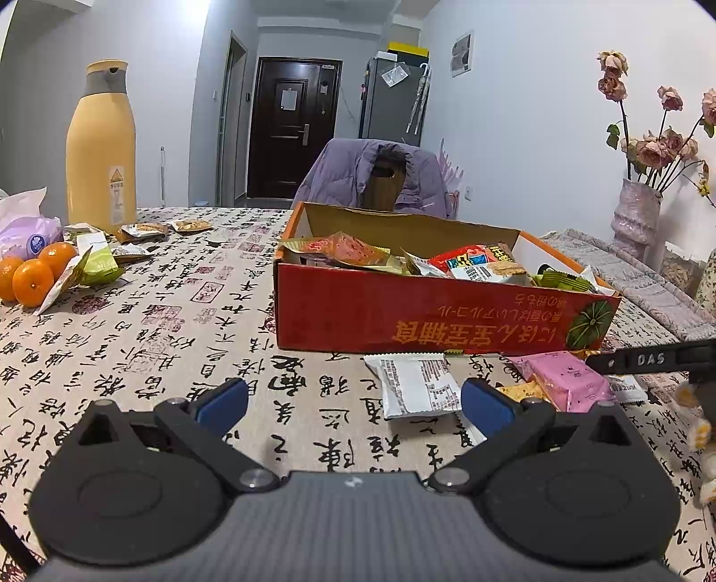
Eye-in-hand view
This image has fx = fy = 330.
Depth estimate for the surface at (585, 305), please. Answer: The camera is 25.0 cm from the surface at (585, 305).
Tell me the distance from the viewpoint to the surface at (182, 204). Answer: Looks like 242.6 cm.
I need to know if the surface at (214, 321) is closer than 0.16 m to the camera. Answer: no
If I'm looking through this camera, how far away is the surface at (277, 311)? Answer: Roughly 23.2 cm.
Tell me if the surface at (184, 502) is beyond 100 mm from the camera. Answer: no
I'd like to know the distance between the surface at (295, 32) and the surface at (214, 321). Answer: 492.4 cm
